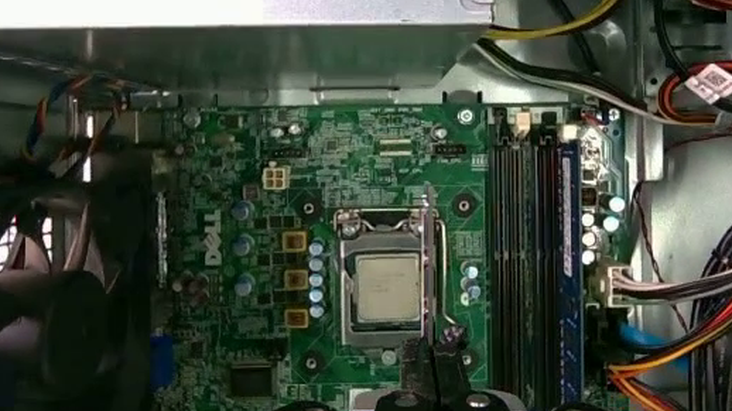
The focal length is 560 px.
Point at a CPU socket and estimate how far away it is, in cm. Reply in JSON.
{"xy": [387, 247], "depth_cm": 26.6}
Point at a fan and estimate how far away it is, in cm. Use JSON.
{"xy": [64, 325], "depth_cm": 16.2}
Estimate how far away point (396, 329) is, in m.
0.266
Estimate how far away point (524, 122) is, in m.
0.254
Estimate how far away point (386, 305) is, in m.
0.265
